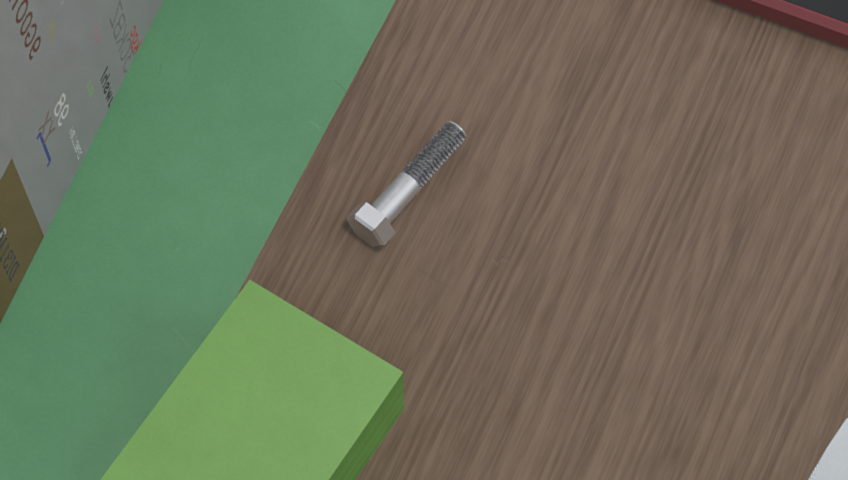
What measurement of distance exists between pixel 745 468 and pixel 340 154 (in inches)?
4.46

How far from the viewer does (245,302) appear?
391mm

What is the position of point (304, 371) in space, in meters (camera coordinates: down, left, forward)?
(0.026, 0.024, 0.385)

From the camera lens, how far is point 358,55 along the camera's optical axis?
442 millimetres

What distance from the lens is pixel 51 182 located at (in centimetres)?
41.4

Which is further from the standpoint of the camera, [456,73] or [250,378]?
[456,73]

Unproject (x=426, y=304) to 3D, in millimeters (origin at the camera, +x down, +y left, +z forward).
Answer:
(14, -1, 414)

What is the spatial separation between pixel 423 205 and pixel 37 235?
3.33 inches

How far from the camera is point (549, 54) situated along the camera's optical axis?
441mm

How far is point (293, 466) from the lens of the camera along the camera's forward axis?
376mm

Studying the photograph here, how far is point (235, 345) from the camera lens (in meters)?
0.387

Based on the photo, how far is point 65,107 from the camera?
40.8cm

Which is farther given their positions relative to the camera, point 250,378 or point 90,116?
point 90,116

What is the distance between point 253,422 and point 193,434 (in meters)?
0.012

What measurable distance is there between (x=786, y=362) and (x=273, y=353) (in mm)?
110

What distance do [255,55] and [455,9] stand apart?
0.048m

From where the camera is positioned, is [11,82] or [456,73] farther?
[456,73]

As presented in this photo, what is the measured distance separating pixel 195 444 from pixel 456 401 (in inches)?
2.32

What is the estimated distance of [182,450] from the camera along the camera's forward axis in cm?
37.8

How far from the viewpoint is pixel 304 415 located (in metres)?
0.381

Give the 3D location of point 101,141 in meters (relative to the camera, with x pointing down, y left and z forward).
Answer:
(-0.022, 0.073, 0.432)
